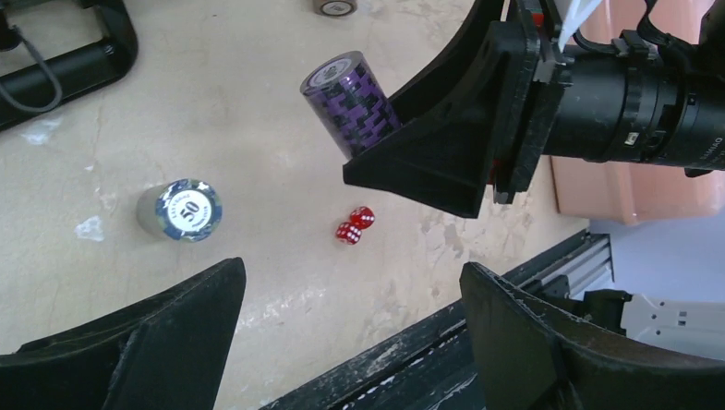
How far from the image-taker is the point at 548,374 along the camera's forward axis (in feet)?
0.248

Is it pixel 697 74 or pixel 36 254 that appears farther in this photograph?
pixel 36 254

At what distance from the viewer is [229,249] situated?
13.06 inches

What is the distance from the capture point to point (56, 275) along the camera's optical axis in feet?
0.859

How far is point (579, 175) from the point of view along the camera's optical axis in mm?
618

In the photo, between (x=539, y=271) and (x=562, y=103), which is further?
(x=539, y=271)

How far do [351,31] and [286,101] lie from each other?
113mm

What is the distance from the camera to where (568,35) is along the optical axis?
16.0cm

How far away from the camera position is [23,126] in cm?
25.3

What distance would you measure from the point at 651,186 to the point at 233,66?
1.863 ft

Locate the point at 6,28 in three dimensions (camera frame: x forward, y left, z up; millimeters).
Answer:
(221, 196, 97)

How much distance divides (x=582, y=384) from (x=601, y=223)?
85.2 centimetres

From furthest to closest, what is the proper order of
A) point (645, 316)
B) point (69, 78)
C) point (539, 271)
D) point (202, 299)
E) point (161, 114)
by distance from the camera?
point (539, 271), point (645, 316), point (161, 114), point (69, 78), point (202, 299)

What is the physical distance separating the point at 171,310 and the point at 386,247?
351mm

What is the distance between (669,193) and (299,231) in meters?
0.510

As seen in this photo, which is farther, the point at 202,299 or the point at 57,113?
the point at 57,113

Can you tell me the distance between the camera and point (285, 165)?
0.364 meters

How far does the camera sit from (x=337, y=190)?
1.309ft

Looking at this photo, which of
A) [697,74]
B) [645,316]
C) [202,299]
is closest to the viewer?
[202,299]

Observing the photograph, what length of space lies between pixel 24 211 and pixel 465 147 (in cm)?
27.1

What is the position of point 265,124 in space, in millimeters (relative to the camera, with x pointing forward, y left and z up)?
(353, 85, 71)

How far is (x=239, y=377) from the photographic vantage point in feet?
1.096

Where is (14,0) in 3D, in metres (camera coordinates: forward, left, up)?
(0.226, 0.195, 0.115)
